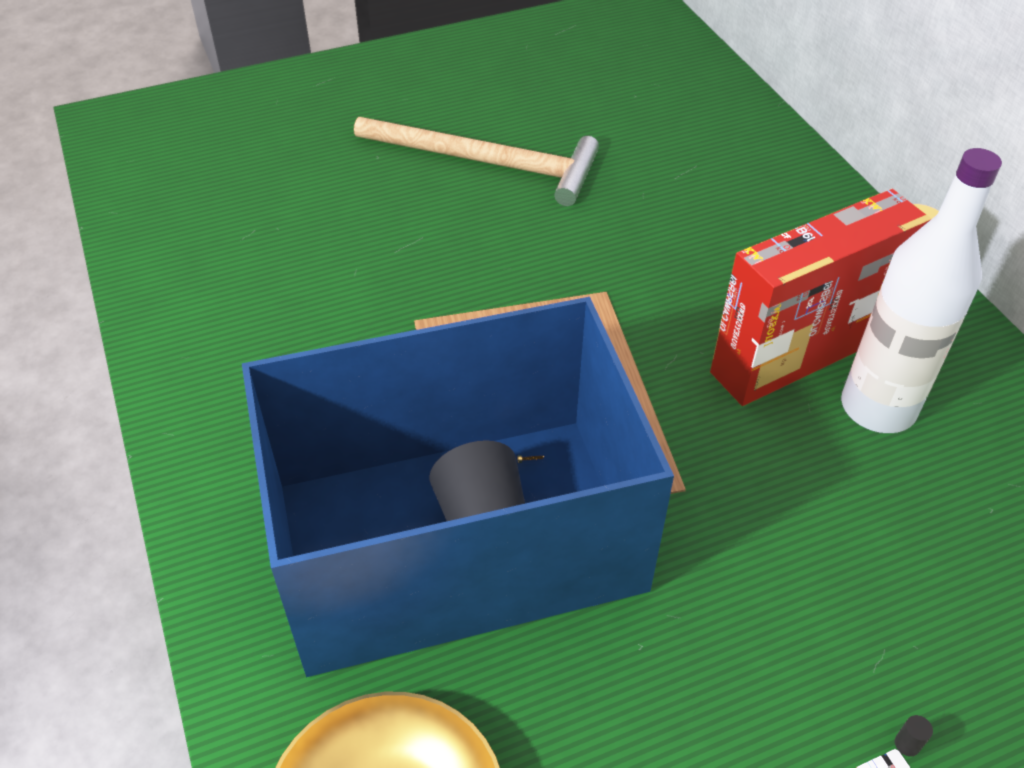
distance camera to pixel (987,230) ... 112.2 centimetres.
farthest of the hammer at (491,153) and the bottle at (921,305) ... The hammer.
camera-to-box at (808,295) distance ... 96.4 centimetres.
